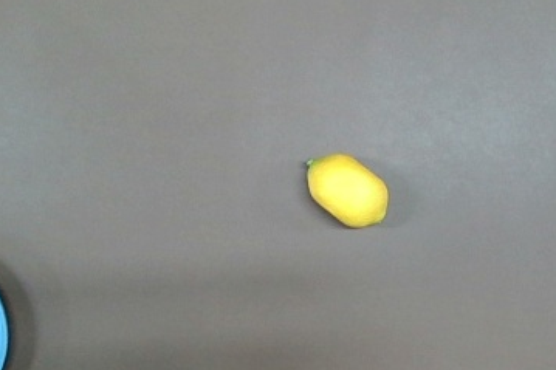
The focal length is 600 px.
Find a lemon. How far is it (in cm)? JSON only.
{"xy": [343, 185], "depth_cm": 56.6}
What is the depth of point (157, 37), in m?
0.607
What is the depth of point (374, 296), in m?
0.637
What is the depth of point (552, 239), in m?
0.633
